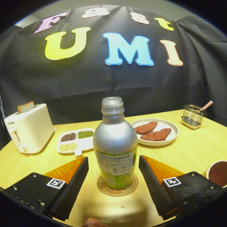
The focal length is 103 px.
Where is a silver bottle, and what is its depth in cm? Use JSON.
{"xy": [115, 143], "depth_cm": 10.6}
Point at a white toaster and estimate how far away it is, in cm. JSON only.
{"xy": [30, 127], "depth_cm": 24.5}
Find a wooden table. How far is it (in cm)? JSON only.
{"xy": [199, 148], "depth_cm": 24.0}
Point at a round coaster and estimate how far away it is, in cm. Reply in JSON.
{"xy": [118, 193], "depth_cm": 14.9}
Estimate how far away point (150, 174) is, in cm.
9.1
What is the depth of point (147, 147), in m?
0.30
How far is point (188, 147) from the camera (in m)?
0.26
